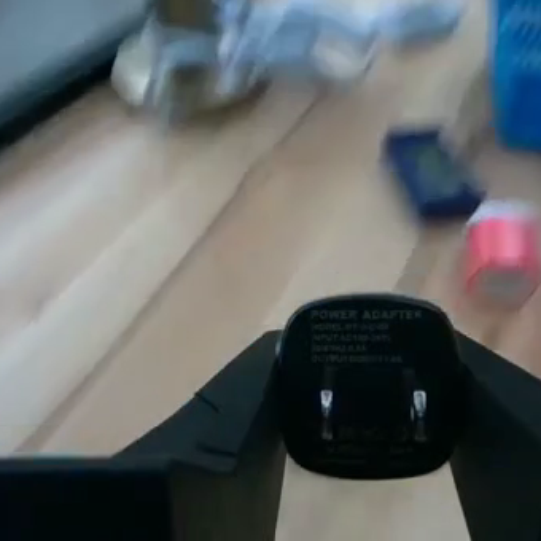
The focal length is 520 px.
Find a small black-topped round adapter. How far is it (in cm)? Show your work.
Pixel: (371, 374)
Opposite edges: (372, 295), (372, 478)
Size in the image = 478 − 295 = 183 px
True size ≈ 2.9 cm
Distance from the camera = focal length × true size / size in the image = 520 × 2.9 / 183 = 8.2 cm
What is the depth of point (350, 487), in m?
0.179
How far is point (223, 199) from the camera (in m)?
0.272
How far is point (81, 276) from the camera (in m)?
0.234
